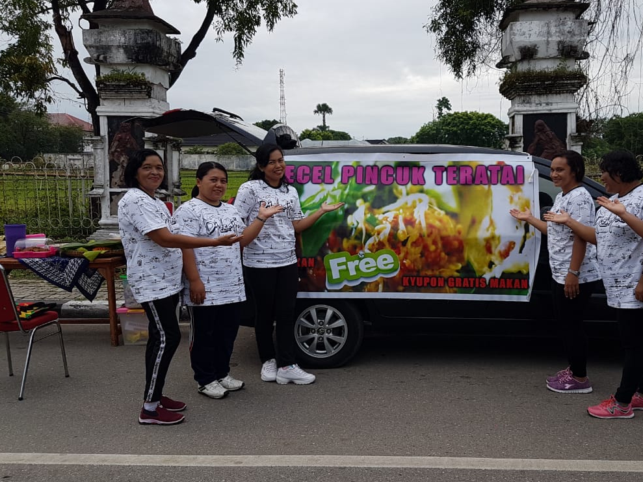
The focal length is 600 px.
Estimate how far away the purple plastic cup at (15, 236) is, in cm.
536.3
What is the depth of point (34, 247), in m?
5.336
